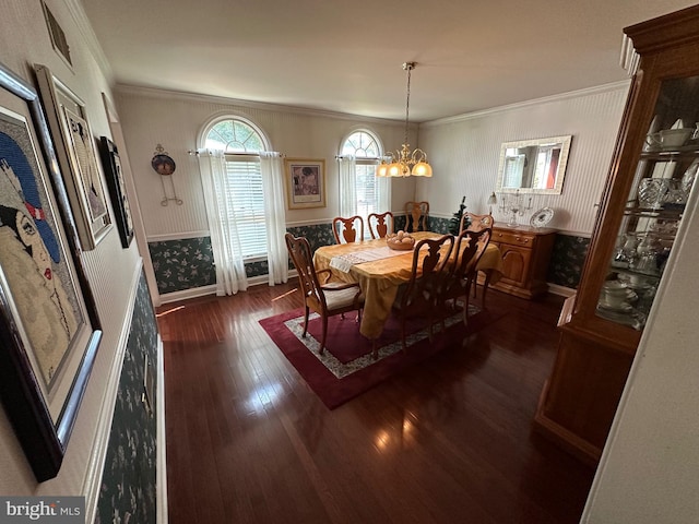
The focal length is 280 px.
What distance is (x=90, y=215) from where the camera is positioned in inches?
43.3

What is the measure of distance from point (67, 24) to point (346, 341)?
104 inches

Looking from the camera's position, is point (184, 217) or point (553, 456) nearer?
point (553, 456)

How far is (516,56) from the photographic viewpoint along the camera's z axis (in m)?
2.17

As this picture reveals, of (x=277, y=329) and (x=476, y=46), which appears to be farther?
(x=277, y=329)

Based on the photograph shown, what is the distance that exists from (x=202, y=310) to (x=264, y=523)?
2.52 m

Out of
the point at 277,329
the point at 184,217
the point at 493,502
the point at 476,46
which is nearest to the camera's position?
the point at 493,502

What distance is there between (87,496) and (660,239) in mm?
2231

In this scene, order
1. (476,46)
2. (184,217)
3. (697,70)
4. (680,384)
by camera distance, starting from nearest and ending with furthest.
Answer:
(680,384)
(697,70)
(476,46)
(184,217)

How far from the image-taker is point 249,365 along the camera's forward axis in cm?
234

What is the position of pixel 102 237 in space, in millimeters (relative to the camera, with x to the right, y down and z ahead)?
(-1097, -109, 1243)

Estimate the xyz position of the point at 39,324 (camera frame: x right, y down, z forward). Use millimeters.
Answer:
(-597, 121, 541)

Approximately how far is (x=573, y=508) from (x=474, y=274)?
1763 millimetres

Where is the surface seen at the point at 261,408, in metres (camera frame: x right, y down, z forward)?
(-0.59, 0.99, 1.89)

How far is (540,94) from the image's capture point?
126 inches

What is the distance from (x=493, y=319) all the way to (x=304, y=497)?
8.12 ft

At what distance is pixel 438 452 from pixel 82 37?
3162 millimetres

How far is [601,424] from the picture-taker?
1471 mm

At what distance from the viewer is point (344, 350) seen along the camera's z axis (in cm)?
247

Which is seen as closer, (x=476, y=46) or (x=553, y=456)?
(x=553, y=456)

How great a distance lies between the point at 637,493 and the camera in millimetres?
654

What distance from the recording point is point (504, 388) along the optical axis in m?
2.05

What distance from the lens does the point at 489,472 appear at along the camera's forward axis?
148cm
